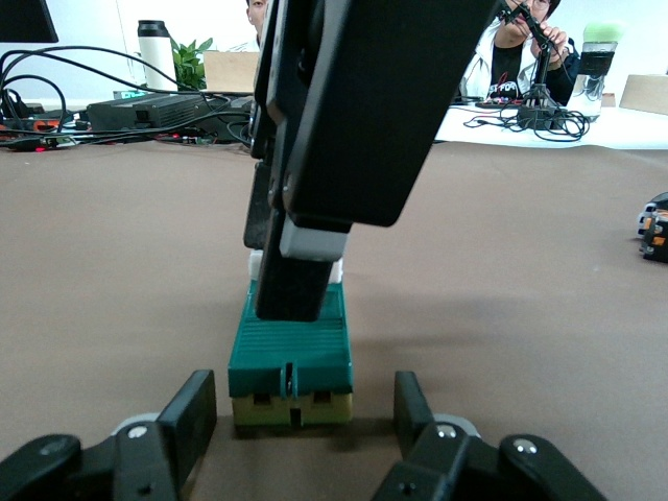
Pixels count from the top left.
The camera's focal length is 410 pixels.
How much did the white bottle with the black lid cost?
Can't tell from the photo
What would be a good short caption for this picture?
Robot arm over a tabletop object
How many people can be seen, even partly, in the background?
Two
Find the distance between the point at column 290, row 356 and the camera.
144 millimetres
